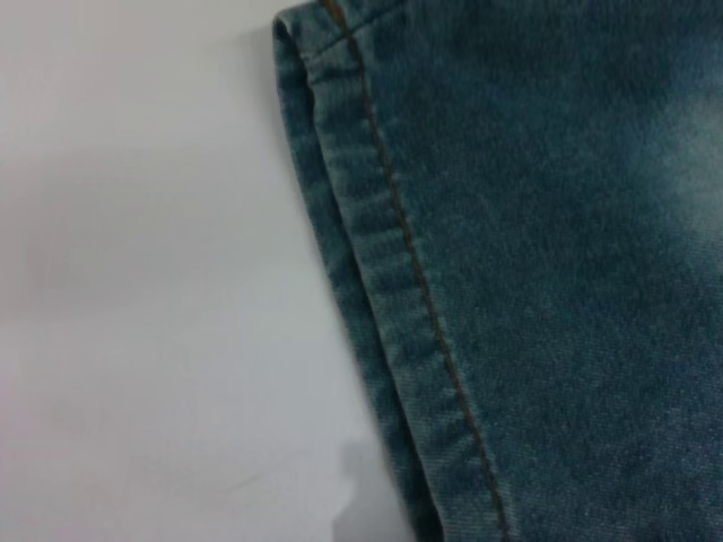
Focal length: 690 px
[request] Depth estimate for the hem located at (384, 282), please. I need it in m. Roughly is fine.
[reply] 0.20 meters
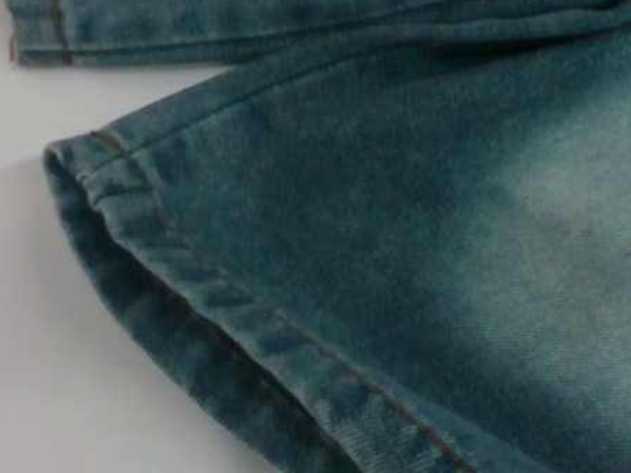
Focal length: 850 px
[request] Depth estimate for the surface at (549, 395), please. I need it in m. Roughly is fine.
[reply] 0.23 meters
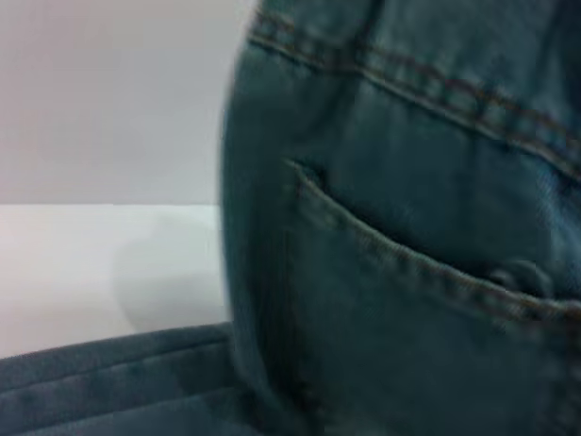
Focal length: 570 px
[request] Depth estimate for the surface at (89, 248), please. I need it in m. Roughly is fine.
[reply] 0.35 meters
